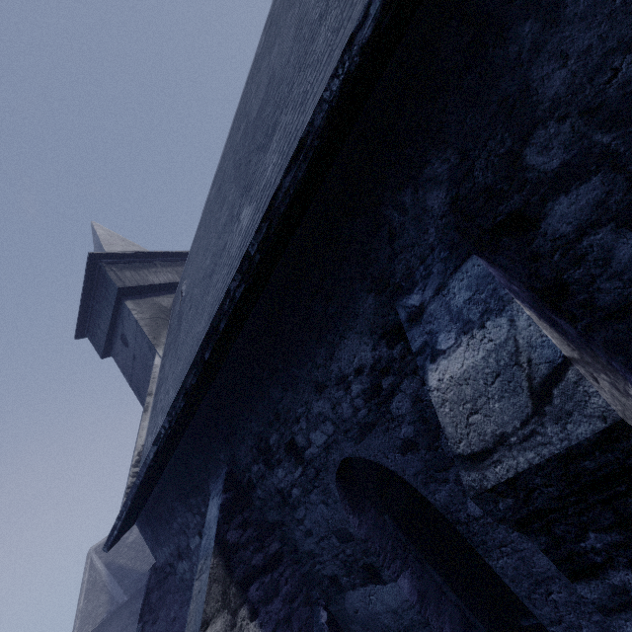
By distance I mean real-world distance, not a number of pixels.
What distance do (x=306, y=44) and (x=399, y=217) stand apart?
274 centimetres

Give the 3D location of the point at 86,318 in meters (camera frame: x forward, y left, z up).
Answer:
(12.65, 9.19, -0.10)

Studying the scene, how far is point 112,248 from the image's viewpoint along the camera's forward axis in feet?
44.4

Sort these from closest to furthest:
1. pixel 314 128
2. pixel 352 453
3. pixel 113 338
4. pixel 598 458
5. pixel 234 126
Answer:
1. pixel 598 458
2. pixel 314 128
3. pixel 352 453
4. pixel 234 126
5. pixel 113 338

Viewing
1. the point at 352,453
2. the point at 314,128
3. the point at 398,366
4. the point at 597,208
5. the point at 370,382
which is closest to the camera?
the point at 597,208

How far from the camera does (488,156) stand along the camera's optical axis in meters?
2.05

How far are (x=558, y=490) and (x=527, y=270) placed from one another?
135 centimetres

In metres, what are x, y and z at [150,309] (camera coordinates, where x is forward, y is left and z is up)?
(11.38, 5.96, 0.23)

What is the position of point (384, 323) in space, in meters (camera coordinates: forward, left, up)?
(2.71, -0.59, -0.06)

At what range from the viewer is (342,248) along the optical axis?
280 cm

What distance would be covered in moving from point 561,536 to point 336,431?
214 centimetres

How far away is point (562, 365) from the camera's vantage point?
1.27 m

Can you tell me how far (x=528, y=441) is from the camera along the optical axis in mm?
1273

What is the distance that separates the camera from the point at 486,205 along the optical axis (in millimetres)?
2107

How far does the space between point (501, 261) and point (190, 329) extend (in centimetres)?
550

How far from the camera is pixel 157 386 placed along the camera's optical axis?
9.05m

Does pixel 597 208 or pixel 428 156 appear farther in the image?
pixel 428 156

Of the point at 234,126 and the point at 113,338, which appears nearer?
the point at 234,126

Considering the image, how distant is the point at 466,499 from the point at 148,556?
2966cm

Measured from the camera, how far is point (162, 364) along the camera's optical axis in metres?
9.40

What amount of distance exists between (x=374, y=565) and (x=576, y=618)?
1.69 m

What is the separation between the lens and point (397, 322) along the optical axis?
8.65 ft

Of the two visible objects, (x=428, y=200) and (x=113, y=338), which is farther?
(x=113, y=338)
